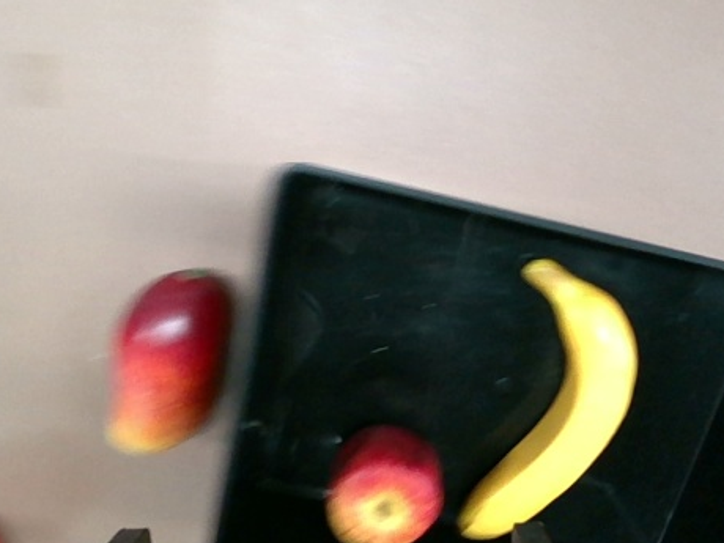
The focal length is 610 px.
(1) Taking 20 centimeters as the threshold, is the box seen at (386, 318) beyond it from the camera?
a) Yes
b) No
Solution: a)
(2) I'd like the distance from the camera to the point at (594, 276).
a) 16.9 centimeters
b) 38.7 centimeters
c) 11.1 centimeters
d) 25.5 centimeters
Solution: b)
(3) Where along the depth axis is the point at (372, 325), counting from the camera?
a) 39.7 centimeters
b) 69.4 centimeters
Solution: a)
